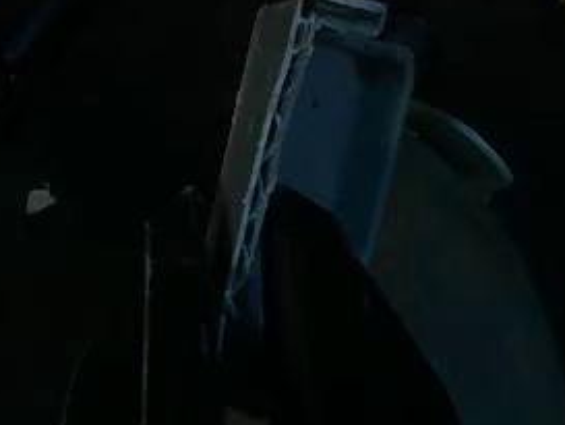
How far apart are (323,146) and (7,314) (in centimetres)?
62.2

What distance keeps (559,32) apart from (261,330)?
54.6 cm

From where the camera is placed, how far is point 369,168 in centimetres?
11.3

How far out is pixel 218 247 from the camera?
98 mm

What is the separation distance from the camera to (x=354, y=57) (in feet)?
0.37

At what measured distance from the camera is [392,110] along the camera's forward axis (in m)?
0.12

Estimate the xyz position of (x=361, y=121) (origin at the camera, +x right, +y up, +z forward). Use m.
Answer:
(0.010, 0.012, 0.113)

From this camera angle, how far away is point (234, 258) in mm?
95

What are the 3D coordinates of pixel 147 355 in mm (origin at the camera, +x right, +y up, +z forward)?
(-13, -14, 83)

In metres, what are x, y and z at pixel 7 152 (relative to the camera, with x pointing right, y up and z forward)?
(-0.220, 0.047, 0.641)

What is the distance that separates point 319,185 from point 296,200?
0.02 metres

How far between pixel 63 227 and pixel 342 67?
0.58 m

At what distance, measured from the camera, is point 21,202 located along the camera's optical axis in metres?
0.65

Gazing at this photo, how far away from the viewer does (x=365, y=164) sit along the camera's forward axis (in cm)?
11.3

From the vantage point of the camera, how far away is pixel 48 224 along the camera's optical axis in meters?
0.66

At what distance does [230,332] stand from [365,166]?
0.03m

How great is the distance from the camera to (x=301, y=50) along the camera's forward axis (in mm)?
101
